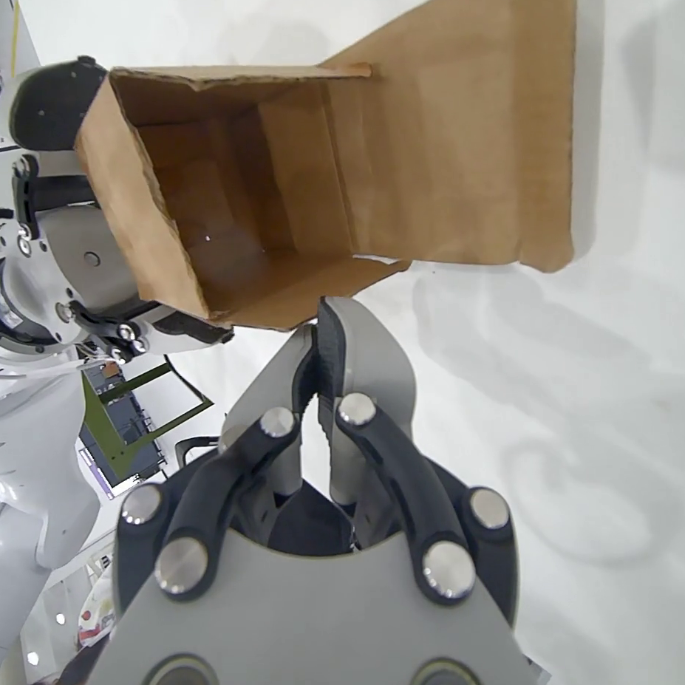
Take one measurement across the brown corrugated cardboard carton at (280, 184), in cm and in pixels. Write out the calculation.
Actual span ≈ 16.5 cm
Edges: (114, 233), (571, 101)
Span in pixels = sqrt((571 - 114)^2 + (233 - 101)^2) = 476 px
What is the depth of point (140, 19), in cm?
22.1
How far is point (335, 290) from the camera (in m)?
0.144
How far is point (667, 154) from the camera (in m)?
0.078
